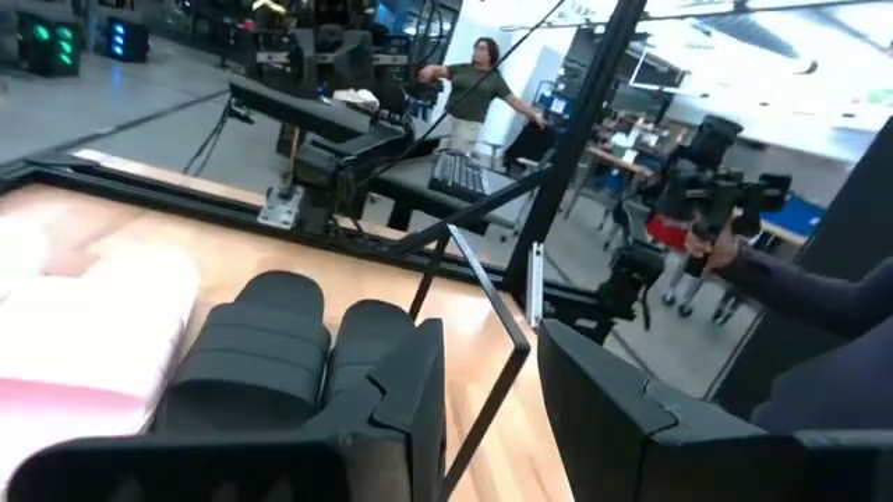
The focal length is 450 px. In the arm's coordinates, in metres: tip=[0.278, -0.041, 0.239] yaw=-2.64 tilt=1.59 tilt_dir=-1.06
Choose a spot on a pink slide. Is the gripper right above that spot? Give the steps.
Pink slide: at (94, 325)
Going straight down, the gripper lands: below the image
Gap right in the image ≈ -0.190 m
Gap up in the image ≈ 0.150 m
Image right, in the arm's axes = (cos(yaw), sin(yaw)) = (cos(-2.64), sin(-2.64)) = (-0.877, -0.481)
Image up, in the arm's axes = (-sin(yaw), cos(yaw)) = (0.481, -0.877)
Move = gap right · image right + gap up · image up = -0.190 · (-0.877, -0.481) + 0.150 · (0.481, -0.877) = (0.239, -0.040) m
Goal = tip + move = (0.278, -0.041) + (0.239, -0.040) = (0.517, -0.081) m
Length of the move = √(0.239² + (-0.040)²) = 0.242 m
Lined up (within 0.02 m)? 0.242 ≥ 0.02, so no
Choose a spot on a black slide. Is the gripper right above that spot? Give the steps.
Black slide: at (243, 388)
Going straight down, the gripper lands: below the image
Gap right in the image ≈ -0.091 m
Gap up in the image ≈ 0.144 m
Image right, in the arm's axes = (cos(yaw), sin(yaw)) = (cos(-2.64), sin(-2.64)) = (-0.877, -0.481)
Image up, in the arm's axes = (-sin(yaw), cos(yaw)) = (0.481, -0.877)
Move = gap right · image right + gap up · image up = -0.091 · (-0.877, -0.481) + 0.144 · (0.481, -0.877) = (0.149, -0.083) m
Goal = tip + move = (0.278, -0.041) + (0.149, -0.083) = (0.427, -0.124) m
Length of the move = √(0.149² + (-0.083)²) = 0.171 m
Lined up (within 0.02 m)? 0.171 ≥ 0.02, so no
